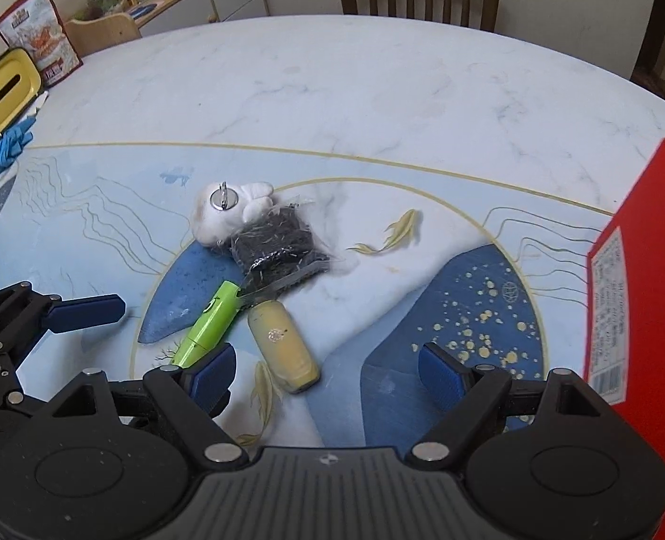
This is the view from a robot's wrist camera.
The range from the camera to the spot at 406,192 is 236 mm.
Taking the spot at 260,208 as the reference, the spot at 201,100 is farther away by 113 mm.
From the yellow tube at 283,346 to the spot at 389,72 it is 289 mm.
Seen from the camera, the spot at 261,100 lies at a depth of 313 mm.
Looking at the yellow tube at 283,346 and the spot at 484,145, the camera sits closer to the yellow tube at 283,346.
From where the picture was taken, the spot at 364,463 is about 55 mm away.
